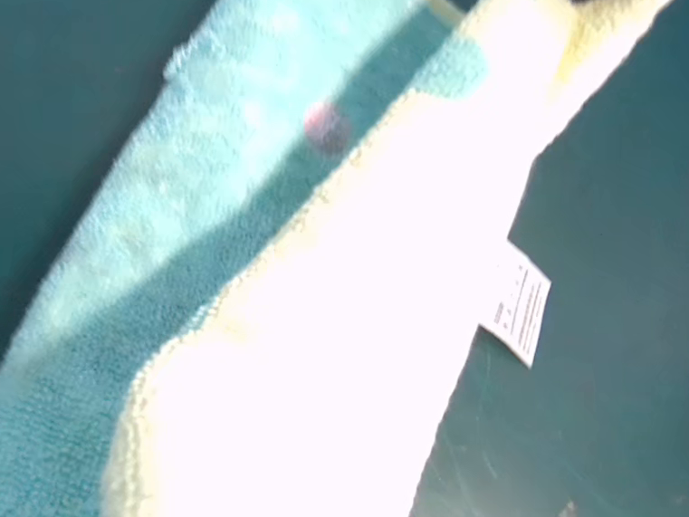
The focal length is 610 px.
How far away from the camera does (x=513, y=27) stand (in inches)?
7.47

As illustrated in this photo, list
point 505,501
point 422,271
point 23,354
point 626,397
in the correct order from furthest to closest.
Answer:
1. point 626,397
2. point 505,501
3. point 422,271
4. point 23,354

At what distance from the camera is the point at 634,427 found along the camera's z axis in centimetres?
20.9

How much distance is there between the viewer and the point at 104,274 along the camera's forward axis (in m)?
0.149

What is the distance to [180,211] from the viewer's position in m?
0.162

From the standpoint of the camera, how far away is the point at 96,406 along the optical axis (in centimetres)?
13.4

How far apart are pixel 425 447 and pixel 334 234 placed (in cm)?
5.4

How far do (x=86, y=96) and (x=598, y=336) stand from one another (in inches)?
6.89

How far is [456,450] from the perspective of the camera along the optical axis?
180 millimetres

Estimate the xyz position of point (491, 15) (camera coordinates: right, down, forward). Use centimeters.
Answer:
(3.9, -6.3, 19.2)

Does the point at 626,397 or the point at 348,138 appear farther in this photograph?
the point at 626,397

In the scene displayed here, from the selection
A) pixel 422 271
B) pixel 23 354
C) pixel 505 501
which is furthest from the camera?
pixel 505 501

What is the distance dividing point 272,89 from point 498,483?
125mm

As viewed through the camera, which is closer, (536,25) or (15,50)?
(15,50)

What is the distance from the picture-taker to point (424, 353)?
6.14 inches

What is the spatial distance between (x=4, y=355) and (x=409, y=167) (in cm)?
11.2

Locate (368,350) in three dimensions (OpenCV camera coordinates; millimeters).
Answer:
(4, 20, 143)

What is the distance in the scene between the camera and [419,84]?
184mm

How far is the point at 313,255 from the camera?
145 mm

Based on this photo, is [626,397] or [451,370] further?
[626,397]

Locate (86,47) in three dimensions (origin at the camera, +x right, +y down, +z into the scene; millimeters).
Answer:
(-79, -60, 177)

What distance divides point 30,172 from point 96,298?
40 mm

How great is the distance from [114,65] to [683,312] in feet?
0.665
